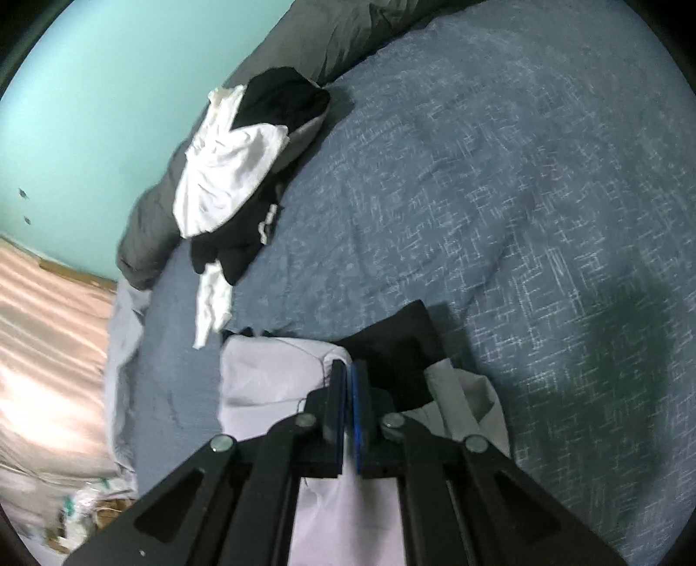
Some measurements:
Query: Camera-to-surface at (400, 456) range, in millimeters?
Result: 70
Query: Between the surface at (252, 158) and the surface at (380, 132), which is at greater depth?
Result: surface at (252, 158)
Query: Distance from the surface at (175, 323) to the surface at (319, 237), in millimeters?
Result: 526
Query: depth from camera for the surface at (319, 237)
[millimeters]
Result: 291
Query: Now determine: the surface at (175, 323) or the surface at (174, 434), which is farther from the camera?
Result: surface at (175, 323)
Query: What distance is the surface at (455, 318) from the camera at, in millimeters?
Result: 166
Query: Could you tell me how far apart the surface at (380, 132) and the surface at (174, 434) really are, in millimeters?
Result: 678
